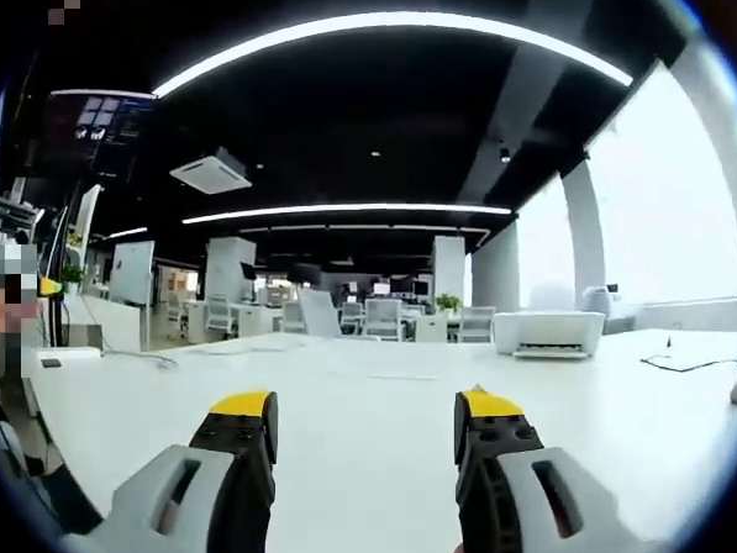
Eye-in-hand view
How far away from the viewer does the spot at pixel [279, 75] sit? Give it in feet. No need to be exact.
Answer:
The camera is 5 feet from the spot at pixel [279, 75].
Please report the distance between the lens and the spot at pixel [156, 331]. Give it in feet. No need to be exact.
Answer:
I'd say 12 feet.
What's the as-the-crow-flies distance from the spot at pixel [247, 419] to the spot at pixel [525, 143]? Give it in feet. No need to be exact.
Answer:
Roughly 11 feet in a straight line.
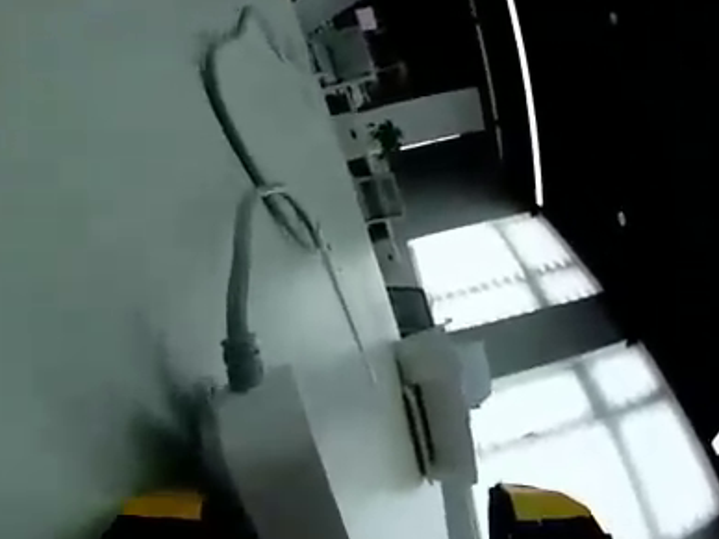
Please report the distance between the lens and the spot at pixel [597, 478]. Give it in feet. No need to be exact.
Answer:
I'd say 6 feet.
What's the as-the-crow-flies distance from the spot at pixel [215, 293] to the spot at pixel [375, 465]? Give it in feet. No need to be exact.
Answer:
Roughly 1 foot in a straight line.
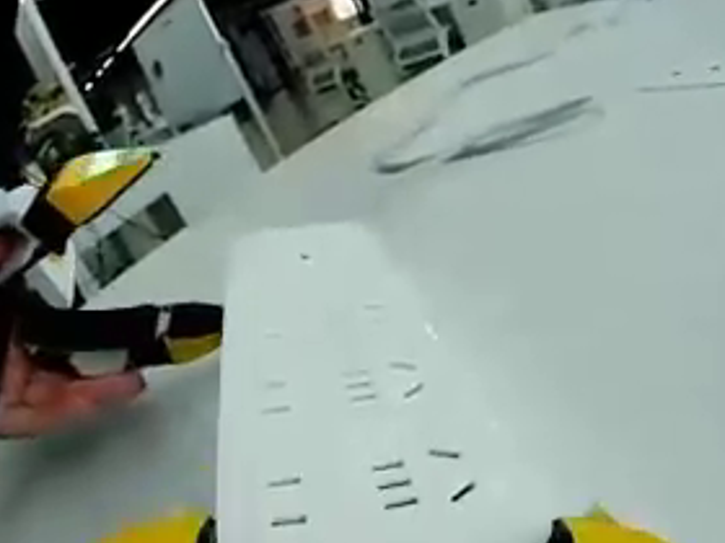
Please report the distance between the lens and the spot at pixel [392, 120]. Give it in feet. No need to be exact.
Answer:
I'd say 2 feet.
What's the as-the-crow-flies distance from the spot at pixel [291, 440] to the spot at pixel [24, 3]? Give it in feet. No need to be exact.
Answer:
Roughly 12 feet in a straight line.
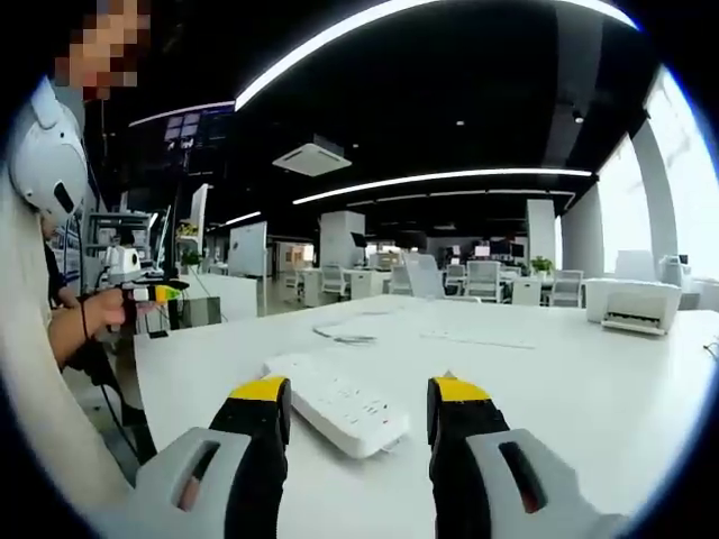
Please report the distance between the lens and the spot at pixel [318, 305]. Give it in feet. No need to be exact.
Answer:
I'd say 15 feet.
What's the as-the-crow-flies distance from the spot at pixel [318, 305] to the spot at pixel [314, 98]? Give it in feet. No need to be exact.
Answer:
Roughly 12 feet in a straight line.
